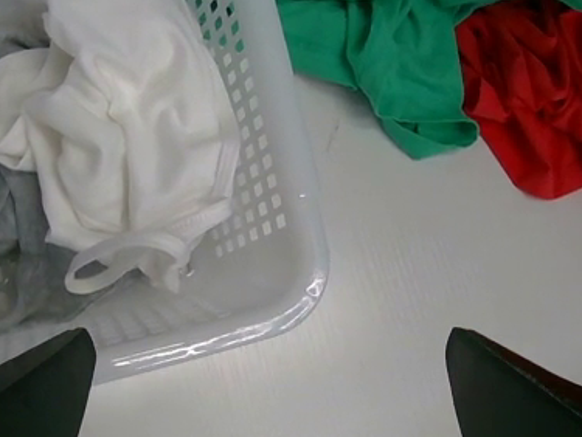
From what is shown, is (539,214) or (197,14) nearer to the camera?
(197,14)

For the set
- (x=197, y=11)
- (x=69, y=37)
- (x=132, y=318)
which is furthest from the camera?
(x=197, y=11)

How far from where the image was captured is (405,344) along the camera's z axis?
0.413 metres

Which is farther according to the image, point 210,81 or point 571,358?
point 571,358

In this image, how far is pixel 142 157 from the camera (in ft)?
0.963

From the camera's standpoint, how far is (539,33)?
0.452m

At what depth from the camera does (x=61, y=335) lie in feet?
0.433

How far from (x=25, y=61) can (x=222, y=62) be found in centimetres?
10.0

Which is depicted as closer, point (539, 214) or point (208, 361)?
point (208, 361)

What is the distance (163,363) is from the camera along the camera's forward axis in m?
0.258

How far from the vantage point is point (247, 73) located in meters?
0.316

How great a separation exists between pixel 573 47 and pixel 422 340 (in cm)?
23.6

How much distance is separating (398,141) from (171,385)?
229 millimetres

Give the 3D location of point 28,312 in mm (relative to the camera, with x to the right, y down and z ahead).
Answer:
(-136, 49, 309)

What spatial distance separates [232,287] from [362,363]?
0.120 m

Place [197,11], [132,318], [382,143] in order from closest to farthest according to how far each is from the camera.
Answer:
[132,318]
[197,11]
[382,143]

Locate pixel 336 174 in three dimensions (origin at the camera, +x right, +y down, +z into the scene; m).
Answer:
(0.031, -0.030, 0.426)

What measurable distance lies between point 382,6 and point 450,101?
0.278 feet

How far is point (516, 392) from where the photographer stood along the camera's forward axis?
0.107 metres

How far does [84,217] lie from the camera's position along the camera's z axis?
0.950 feet

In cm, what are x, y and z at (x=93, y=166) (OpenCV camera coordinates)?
(-9.2, -2.4, 28.4)

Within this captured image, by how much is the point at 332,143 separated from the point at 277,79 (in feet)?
0.424

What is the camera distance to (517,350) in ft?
1.445
